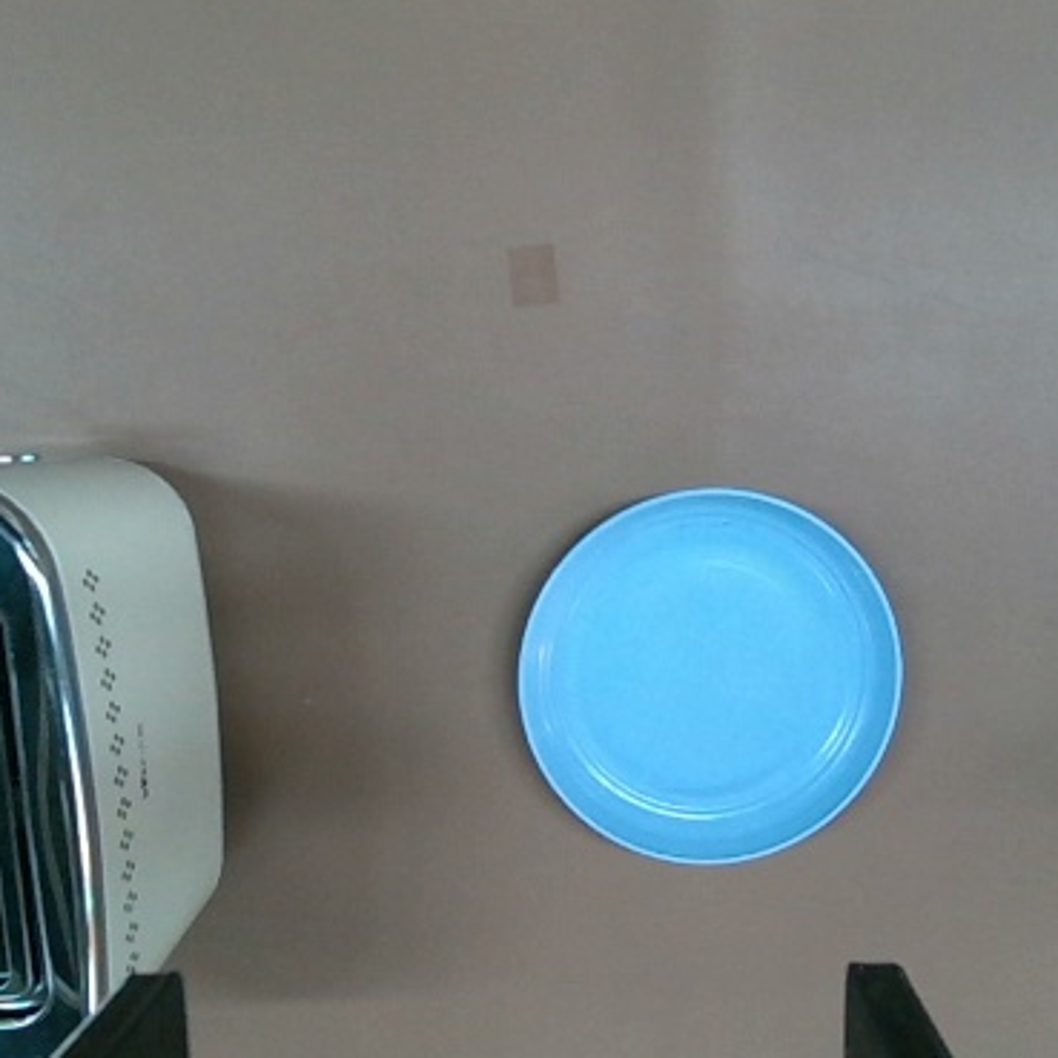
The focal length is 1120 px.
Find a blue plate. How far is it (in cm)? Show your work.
Pixel: (709, 649)
Edges: (520, 676), (901, 676)
Span in pixels = 901 - 520 = 381 px
True span ≈ 19.9 cm
Distance = focal length · true span / span in pixels = 1120 · 19.9 / 381 = 58.5 cm
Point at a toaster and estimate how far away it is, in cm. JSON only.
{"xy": [7, 612], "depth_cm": 39.5}
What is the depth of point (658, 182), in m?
0.56
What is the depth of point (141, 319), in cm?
55.7
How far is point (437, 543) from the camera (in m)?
0.58
